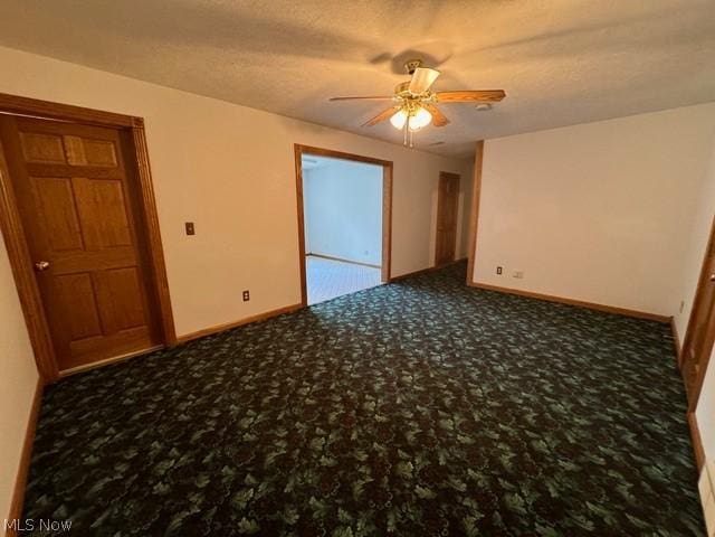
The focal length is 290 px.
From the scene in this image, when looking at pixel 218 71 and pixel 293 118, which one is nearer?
pixel 218 71

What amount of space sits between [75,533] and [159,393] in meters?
0.93

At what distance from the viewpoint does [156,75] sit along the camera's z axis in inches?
87.0

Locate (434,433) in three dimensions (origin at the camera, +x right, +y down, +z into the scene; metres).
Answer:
(0.45, 0.97, 1.69)

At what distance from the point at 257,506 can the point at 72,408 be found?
157 centimetres

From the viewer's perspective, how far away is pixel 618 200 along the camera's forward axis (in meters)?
3.36

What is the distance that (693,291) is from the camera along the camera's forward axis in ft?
8.25

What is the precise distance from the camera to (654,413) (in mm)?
1830

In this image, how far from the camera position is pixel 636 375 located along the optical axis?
2238 millimetres

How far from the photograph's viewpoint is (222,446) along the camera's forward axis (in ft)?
5.25

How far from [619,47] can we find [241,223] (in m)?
3.24

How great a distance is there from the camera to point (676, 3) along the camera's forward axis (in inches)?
55.4

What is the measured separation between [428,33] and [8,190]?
2.87 meters

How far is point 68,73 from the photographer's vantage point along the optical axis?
2.02 metres

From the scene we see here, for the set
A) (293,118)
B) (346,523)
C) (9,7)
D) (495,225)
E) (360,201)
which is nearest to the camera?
(346,523)

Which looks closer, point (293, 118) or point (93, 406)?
point (93, 406)

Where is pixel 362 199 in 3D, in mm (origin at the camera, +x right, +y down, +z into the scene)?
(113, -1542, 6441)

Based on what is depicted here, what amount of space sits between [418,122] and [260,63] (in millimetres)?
1201

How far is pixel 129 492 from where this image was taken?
4.41 feet

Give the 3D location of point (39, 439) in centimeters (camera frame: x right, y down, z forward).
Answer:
(-182, 98, 165)

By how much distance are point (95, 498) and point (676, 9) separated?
3665 mm

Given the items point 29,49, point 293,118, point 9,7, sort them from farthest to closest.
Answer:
point 293,118, point 29,49, point 9,7
